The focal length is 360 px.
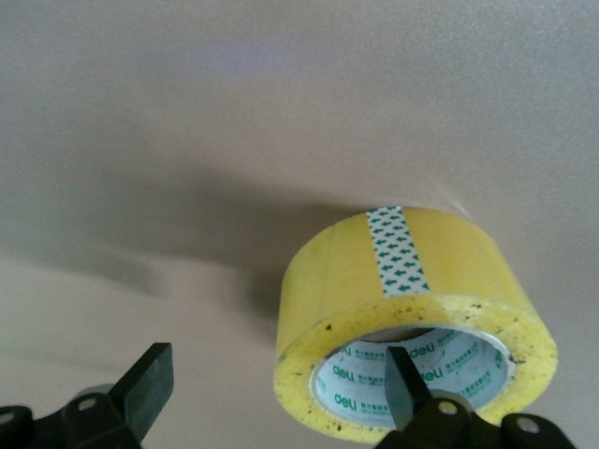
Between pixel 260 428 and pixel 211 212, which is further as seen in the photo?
pixel 260 428

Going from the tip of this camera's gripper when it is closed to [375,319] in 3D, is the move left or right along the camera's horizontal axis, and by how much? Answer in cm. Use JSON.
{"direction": "right", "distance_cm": 3.5}

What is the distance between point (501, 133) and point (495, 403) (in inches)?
4.52

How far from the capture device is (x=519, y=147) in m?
0.13

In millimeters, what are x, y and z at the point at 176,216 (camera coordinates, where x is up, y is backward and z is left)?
(5, -155, 54)

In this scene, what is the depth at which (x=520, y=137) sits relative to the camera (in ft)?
0.43

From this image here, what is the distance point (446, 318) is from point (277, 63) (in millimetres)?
101

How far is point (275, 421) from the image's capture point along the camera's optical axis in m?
0.27

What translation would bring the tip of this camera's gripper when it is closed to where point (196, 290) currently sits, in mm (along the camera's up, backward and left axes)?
(31, -18, 43)

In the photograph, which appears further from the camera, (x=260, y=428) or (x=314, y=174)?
(x=260, y=428)

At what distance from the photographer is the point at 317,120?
0.13m

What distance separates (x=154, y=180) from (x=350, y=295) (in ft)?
0.29

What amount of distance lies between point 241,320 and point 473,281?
12.1 centimetres

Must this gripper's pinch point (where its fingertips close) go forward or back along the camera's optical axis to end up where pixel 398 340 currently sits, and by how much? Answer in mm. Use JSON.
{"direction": "forward", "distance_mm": 40}

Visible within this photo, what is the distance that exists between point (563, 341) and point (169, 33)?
24.2 cm

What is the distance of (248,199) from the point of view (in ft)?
0.49

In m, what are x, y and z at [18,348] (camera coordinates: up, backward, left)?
(-0.072, -0.217, 0.172)

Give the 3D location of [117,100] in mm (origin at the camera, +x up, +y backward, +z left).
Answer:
(45, -126, 65)

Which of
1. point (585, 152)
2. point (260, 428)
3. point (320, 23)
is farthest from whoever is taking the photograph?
point (260, 428)

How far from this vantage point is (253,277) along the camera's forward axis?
0.18 m

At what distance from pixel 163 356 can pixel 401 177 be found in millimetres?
117

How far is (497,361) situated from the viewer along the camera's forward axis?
0.15 metres

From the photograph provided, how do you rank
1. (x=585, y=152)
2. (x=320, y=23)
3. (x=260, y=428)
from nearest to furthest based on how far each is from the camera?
(x=320, y=23) < (x=585, y=152) < (x=260, y=428)

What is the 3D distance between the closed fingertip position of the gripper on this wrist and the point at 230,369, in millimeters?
74

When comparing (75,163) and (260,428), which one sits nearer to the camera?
(75,163)

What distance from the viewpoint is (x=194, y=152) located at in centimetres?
13.7

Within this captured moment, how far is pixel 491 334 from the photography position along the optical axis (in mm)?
126
